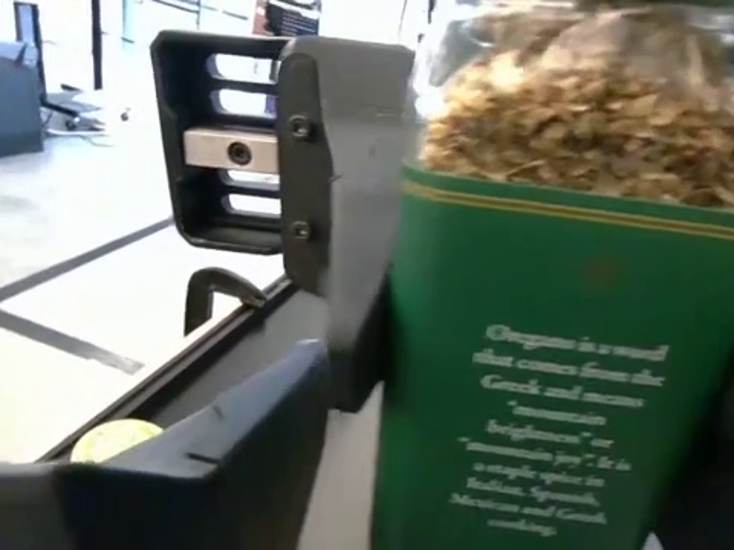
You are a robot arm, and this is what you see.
Which has fewer pixel columns between it and the image's left edge: the yellow lid or the green-lidded jar?
A: the green-lidded jar B: the yellow lid

B

With equal real widths, which would appear narrower in the image: the green-lidded jar or the yellow lid?
A: the yellow lid B: the green-lidded jar

A

Numbering them 1 and 2 from the left in this photo, which gets number 1, the yellow lid or the green-lidded jar?
A: the green-lidded jar B: the yellow lid

B

If the yellow lid were moved to exactly where the green-lidded jar is, would it look smaller in the photo?
A: yes B: no

B

